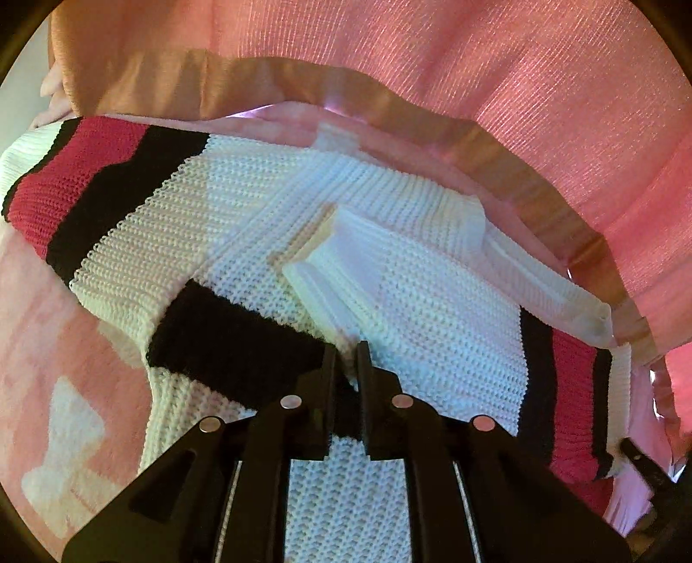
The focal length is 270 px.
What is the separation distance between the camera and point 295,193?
168 millimetres

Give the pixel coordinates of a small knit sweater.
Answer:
(415, 303)

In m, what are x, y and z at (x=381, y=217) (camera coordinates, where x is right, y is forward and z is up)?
(0.026, 0.182, 0.047)

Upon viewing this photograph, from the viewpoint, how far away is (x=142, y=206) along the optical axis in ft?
0.431

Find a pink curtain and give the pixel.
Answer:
[476,65]

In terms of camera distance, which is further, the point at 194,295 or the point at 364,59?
the point at 364,59

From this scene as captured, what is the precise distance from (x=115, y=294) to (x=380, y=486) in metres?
0.162

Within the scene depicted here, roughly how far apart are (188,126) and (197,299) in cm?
18.8

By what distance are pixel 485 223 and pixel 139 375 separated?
278 mm

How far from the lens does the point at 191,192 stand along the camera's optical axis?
148 mm

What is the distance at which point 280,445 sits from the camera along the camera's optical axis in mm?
61

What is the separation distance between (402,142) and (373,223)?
0.121 meters

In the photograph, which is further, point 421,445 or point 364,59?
point 364,59

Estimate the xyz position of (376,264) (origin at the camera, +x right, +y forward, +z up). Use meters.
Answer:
(0.019, 0.157, 0.012)

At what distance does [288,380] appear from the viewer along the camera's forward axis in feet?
0.366

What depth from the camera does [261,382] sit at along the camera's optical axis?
108 millimetres

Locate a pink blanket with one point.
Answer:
[52, 347]

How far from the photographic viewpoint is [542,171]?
18.6cm

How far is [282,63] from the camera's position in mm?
153

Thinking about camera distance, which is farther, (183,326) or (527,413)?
(527,413)
